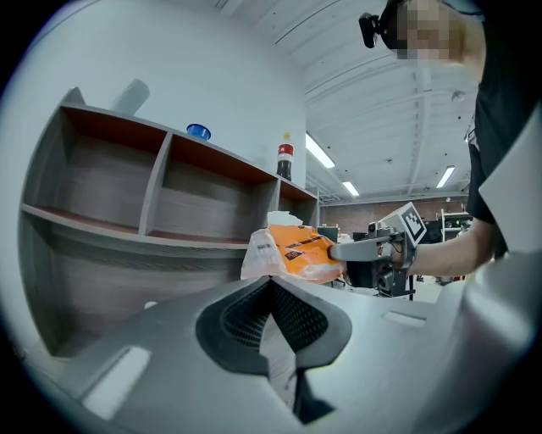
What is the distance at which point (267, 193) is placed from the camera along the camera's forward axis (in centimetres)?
41.3

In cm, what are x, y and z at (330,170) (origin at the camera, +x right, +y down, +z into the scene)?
(157.5, -117.0, 310.5)

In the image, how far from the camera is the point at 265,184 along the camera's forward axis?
42.6cm

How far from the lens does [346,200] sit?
508.4cm

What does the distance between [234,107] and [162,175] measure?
415 millimetres

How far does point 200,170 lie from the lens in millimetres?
349

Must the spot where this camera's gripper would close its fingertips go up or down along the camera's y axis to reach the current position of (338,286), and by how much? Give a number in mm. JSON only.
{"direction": "down", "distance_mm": 1535}

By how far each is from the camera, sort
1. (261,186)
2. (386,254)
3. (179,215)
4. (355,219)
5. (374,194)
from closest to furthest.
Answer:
(386,254) → (179,215) → (261,186) → (374,194) → (355,219)

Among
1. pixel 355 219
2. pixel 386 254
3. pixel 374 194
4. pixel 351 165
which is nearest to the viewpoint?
pixel 386 254

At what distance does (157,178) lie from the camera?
0.620 feet

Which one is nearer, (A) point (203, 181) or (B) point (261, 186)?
(A) point (203, 181)

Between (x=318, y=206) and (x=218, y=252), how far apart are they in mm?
445

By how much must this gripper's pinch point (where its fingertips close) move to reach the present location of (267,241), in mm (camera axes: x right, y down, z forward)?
(-13, -22, 43)

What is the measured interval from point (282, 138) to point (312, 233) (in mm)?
599

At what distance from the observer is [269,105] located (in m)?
0.56

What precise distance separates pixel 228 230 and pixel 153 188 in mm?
255

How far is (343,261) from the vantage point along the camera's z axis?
0.19 m

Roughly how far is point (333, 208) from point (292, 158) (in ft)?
19.01

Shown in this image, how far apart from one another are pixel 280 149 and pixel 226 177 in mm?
236

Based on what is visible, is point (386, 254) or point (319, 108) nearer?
point (386, 254)

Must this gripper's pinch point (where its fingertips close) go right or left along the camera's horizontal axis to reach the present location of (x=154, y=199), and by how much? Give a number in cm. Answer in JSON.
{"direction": "left", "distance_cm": 25.3}

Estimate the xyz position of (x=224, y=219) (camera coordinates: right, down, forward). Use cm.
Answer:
(-15.0, 1.3, 40.0)

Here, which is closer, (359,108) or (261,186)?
(261,186)

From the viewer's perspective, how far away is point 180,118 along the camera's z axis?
29.9cm

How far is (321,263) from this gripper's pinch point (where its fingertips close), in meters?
0.09

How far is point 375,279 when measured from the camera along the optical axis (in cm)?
18.5

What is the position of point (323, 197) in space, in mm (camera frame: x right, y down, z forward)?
(2301, -744, 5309)
